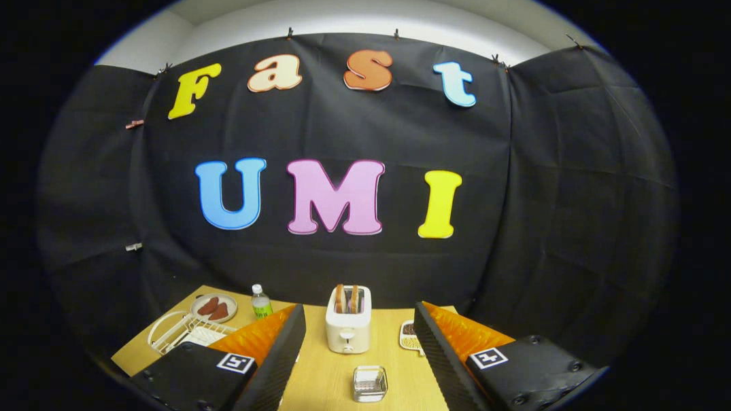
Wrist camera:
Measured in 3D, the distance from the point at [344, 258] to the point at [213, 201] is 590 millimetres.
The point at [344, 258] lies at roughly 823 millimetres from the camera.
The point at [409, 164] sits 800 millimetres from the camera.
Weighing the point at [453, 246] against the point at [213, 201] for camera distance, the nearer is the point at [213, 201].
